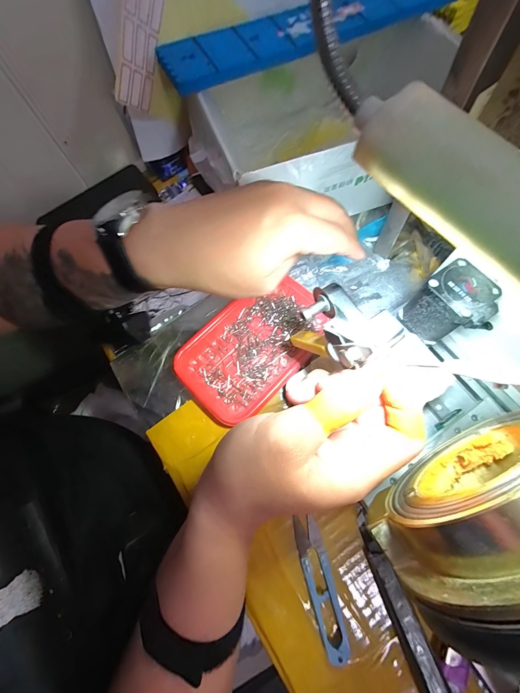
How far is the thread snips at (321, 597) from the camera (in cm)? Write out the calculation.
Opposite edges: (303, 519), (342, 666)
Actual span ≈ 12.7 cm
Span in pixels = √((342 − 303)² + (666 − 519)²) = 152 px
Focal length ≈ 280 px
Depth = focal length × actual span / span in pixels = 280 × 12.7 / 152 = 23.4 cm
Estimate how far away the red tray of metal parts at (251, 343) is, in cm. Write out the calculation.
Opposite edges: (196, 402), (309, 290)
Actual span ≈ 17.5 cm
Span in pixels = √((309 − 196)² + (402 − 290)²) = 159 px
Depth = focal length × actual span / span in pixels = 280 × 17.5 / 159 = 30.8 cm
